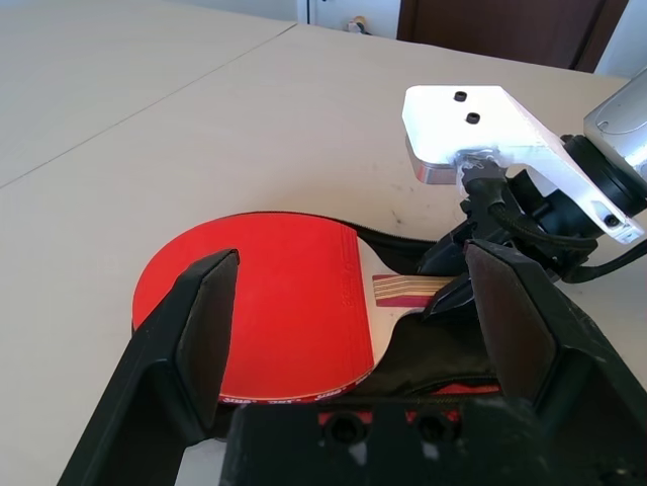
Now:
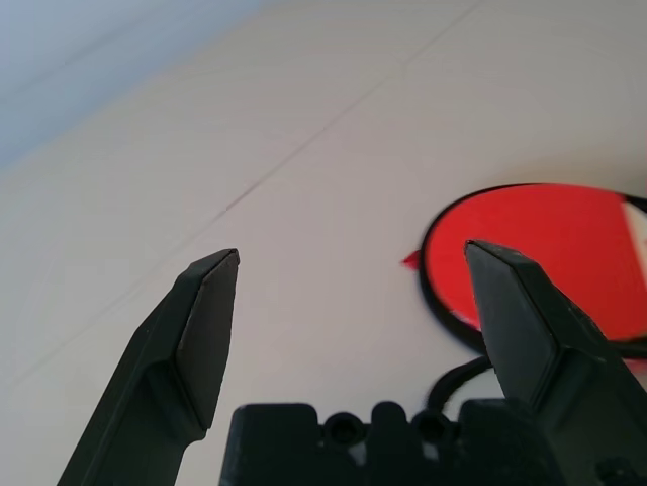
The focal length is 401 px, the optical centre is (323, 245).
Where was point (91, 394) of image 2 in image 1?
out of view
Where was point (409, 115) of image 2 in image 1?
[180, 128]
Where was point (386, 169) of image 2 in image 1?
[140, 184]
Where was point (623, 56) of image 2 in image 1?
[383, 97]
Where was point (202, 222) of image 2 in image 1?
out of view
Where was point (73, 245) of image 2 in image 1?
out of view
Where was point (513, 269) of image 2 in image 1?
on the gripper
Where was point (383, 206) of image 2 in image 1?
[127, 227]
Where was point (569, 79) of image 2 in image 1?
[340, 110]
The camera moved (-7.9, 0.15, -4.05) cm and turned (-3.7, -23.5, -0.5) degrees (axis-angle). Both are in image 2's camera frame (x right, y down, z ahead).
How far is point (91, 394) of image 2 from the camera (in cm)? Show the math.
Same point in image 1: out of view, so can't triangulate
Estimated depth ≈ 33.0 cm
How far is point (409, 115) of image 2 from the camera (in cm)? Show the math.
Same point in image 1: (180, 128)
Lens distortion: small
Without the rotation = (180, 128) rotated by (3.7, 23.5, 0.5) degrees = (350, 106)
Parallax in x = 350 - 409 = -59 px
Pixels from centre = 350 - 323 = 27 px
Depth = (focal length * move right - pixels from centre * move ahead) / parallax = (401 * (-7.9) - 27 * (-4.05)) / (-59) = (-3167.9 - (-109.35)) / (-59) = -3058.55 / (-59) = 51.8 cm
